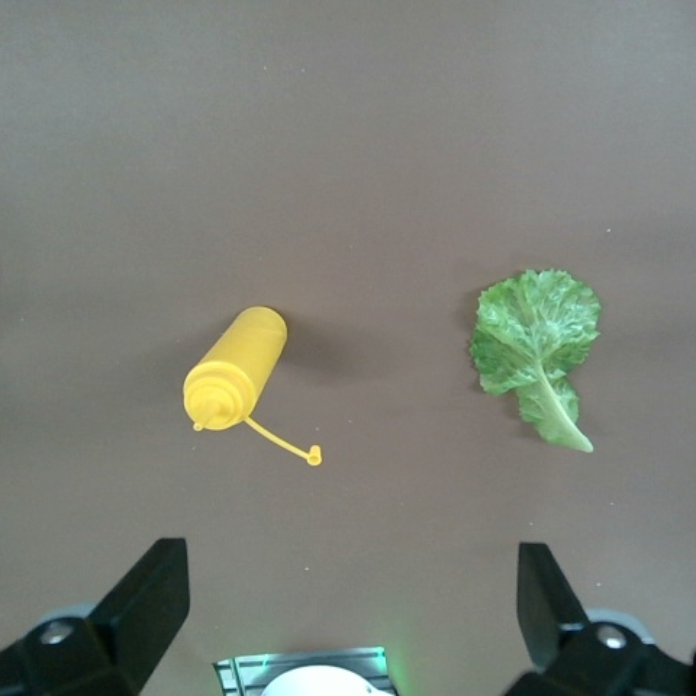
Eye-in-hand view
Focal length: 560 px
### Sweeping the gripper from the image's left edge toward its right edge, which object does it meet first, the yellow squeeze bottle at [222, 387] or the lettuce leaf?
the yellow squeeze bottle

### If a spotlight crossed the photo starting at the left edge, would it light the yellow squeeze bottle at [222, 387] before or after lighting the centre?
before

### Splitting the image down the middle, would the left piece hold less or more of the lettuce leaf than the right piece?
less

